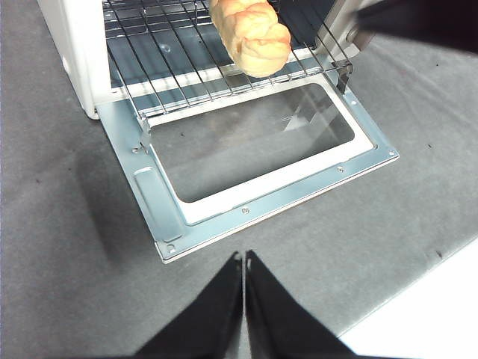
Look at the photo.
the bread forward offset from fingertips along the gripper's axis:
23 cm
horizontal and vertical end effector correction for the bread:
1 cm right, 9 cm up
